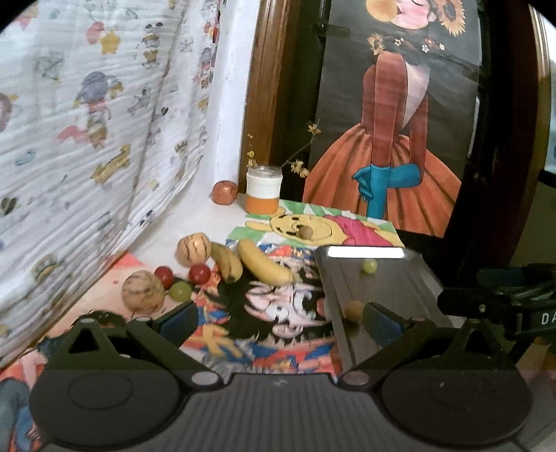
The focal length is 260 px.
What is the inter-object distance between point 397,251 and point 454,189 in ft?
1.992

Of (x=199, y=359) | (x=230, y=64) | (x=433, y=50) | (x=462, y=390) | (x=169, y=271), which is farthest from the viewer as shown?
(x=433, y=50)

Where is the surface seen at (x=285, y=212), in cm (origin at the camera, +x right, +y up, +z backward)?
(1.4, 6.9, -63.9)

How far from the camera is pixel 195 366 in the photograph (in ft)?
0.206

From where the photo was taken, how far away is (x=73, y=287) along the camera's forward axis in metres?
0.216

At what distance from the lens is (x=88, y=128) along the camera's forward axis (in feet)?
0.628

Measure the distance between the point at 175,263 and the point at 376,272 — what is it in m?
0.330

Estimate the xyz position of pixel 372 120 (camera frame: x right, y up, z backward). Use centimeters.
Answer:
(31.0, 40.1, -75.9)

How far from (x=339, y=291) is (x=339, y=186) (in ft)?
1.927

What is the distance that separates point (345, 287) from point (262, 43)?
1.985 ft

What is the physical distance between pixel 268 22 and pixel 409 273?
67.5 centimetres

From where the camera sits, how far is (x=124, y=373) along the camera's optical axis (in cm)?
5.3

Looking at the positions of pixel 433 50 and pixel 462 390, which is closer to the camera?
pixel 462 390

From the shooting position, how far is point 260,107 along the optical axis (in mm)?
594

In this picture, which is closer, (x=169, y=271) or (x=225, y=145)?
(x=169, y=271)

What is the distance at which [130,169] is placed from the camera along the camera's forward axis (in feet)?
0.934

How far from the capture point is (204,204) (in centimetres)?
61.7

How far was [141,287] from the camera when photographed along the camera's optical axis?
25.0 cm

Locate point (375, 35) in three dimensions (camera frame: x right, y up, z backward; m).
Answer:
(0.322, 0.691, -0.624)

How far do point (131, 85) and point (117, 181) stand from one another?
12.2cm

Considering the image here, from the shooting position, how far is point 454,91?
0.655 meters

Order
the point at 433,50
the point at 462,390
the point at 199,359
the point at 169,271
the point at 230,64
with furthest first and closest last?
the point at 433,50, the point at 230,64, the point at 169,271, the point at 199,359, the point at 462,390

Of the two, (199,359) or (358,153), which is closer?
(199,359)
